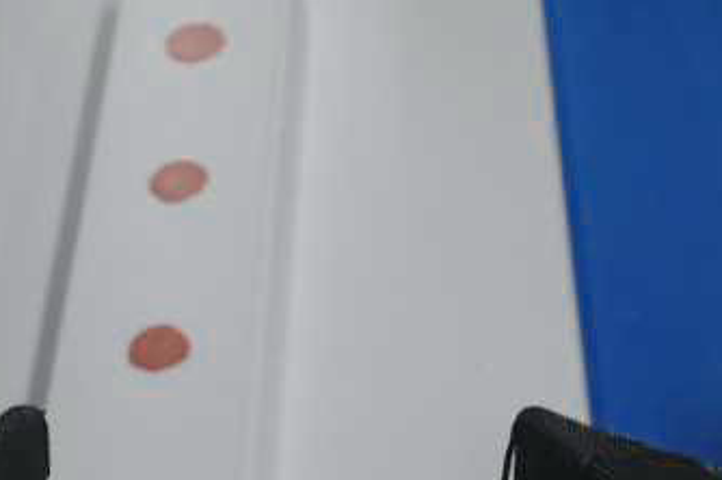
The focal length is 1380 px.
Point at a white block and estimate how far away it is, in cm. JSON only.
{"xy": [158, 452], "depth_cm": 35.7}
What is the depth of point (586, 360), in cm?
37.8
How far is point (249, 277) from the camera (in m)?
0.39
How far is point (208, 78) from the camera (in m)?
0.44
